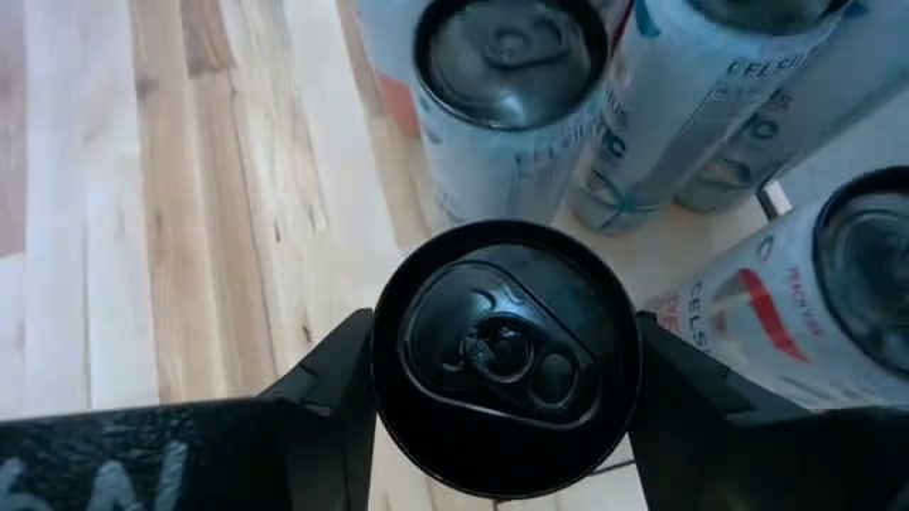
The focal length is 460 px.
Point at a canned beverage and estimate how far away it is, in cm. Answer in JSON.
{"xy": [509, 54], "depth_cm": 12.6}
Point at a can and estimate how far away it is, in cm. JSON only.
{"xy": [699, 70], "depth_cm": 14.3}
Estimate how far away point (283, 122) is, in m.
0.358
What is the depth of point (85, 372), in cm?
30.4
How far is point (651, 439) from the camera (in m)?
0.079
